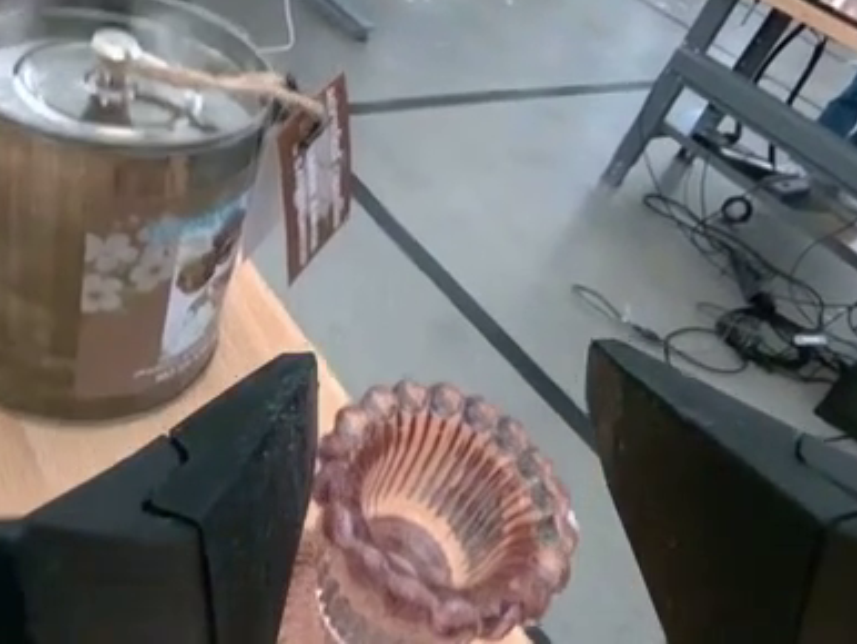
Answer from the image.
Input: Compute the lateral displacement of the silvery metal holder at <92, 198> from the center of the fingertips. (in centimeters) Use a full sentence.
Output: Measured left/right from the fingertips, the silvery metal holder at <92, 198> sits 7.0 cm to the left.
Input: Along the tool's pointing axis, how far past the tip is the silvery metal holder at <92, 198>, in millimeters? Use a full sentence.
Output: Projected onto the approach axis, the distance from the fingertips to the silvery metal holder at <92, 198> comes to 44 mm.
